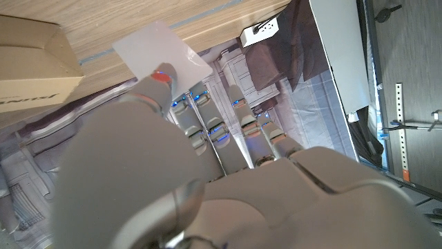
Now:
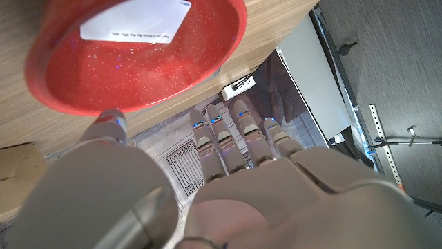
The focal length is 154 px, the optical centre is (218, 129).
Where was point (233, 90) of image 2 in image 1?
[253, 33]
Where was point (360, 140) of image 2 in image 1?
[375, 122]
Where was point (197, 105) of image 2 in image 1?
[213, 48]
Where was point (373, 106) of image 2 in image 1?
[399, 86]
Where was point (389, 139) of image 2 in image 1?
[407, 123]
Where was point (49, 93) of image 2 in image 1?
out of view
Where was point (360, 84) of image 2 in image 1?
[391, 59]
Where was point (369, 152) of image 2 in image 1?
[382, 135]
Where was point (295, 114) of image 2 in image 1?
[315, 72]
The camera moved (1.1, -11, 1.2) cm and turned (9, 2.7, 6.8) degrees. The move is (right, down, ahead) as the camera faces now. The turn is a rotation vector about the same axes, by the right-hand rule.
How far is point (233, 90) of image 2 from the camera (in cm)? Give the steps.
Match in image 1: (253, 33)
Lens distortion: small, but non-square pixels can throw off triangulation
Depth ≈ 66.1 cm
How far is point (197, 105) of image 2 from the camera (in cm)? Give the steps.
Match in image 1: (213, 48)
Lens distortion: small, but non-square pixels can throw off triangulation
Depth ≈ 71.4 cm
